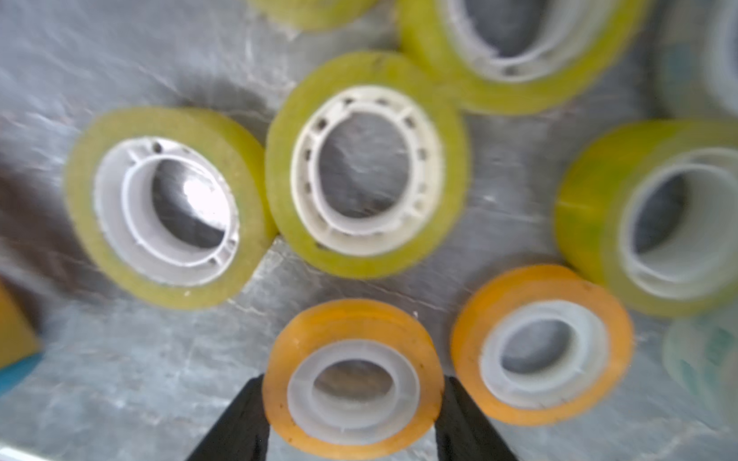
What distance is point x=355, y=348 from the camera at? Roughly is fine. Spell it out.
three inches
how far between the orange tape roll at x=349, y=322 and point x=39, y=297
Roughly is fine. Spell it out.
four inches
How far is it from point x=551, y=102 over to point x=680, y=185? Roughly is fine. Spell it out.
two inches
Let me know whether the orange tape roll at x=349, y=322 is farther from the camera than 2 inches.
yes
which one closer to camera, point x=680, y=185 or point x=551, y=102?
point x=551, y=102
